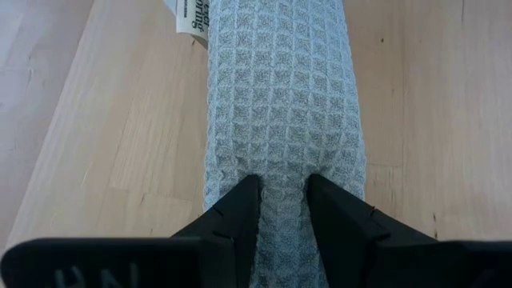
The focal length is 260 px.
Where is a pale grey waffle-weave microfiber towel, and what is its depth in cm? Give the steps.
Location: (285, 135)
Edges: (207, 143), (363, 143)
Size in pixels = 363 - 207 = 156 px
Actual size ≈ 6.4 cm
Depth = focal length × actual size / size in pixels = 260 × 6.4 / 156 = 10.7 cm
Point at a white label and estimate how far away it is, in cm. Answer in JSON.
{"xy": [193, 20], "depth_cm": 12.1}
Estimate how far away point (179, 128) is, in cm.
12.7
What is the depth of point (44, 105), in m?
0.141
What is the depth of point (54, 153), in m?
0.133
